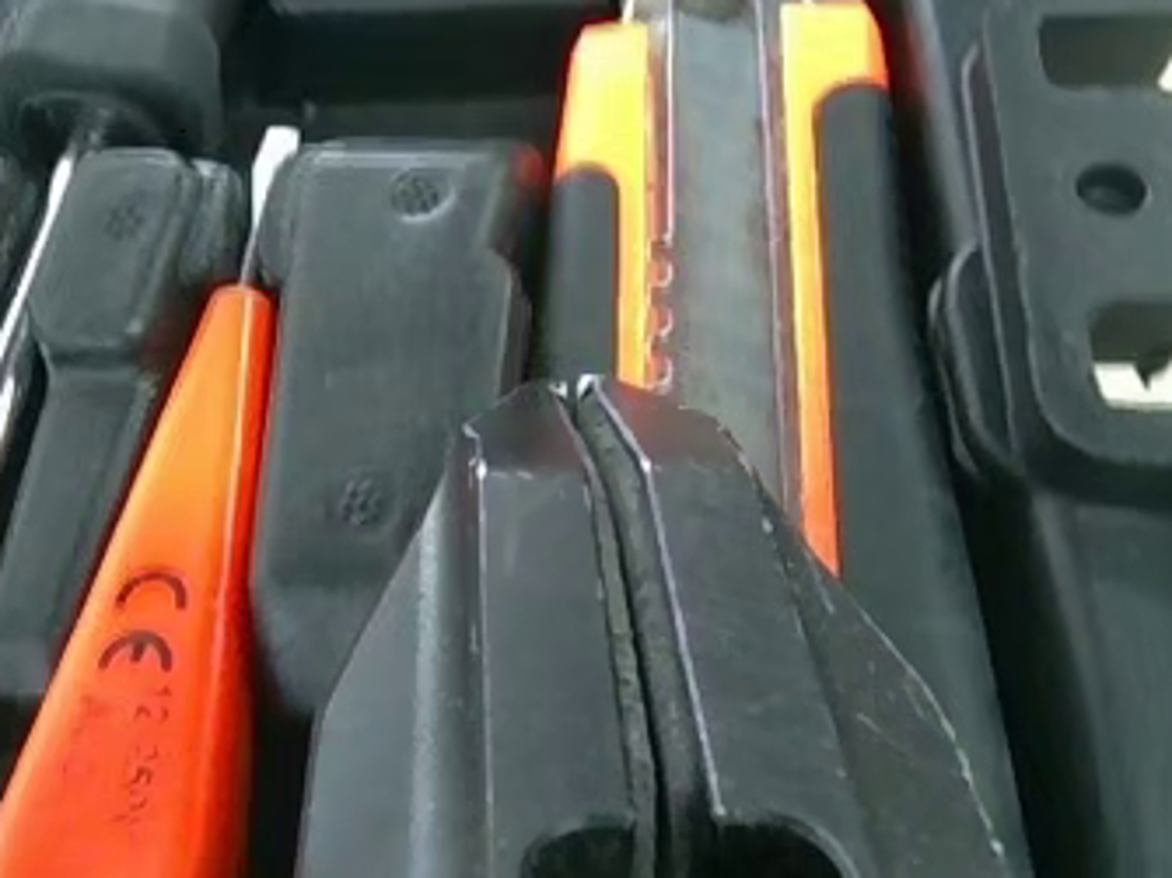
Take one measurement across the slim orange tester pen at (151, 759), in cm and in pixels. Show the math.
Physical span ~ 1.6 cm
Edge pixels: (33, 726), (245, 786)
Apparent span = sqrt((245 - 33)**2 + (786 - 726)**2) = 220 px
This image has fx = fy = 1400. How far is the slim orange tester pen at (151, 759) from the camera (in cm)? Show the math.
Depth = focal length * physical span / apparent span = 1400 * 1.6 / 220 = 10.2 cm
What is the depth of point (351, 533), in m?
0.105
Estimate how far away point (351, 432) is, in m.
0.109
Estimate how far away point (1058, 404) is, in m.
0.095
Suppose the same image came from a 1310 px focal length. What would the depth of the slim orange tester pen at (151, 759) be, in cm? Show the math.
Depth = focal length * physical span / apparent span = 1310 * 1.6 / 220 = 9.5 cm
